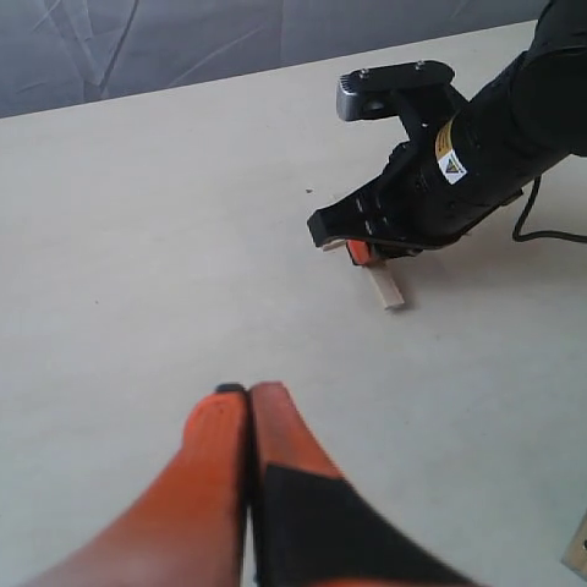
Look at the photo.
[request] To line the hand up with the wooden stick at column 585, row 555, how far left or right, and how far up or down? Answer in m. Answer in a sentence.
[reply] Relative to where the gripper currently aims, the wooden stick at column 585, row 555 lies 0.209 meters right and 0.229 meters down.
[request] How far is the wooden stick at column 585, row 555 beyond where the jaws currently end, along the gripper axis? Answer in m. Answer in a sentence.
[reply] Looking down the gripper's axis, the fingertips are behind the wooden stick at column 585, row 555 by 0.189 meters.
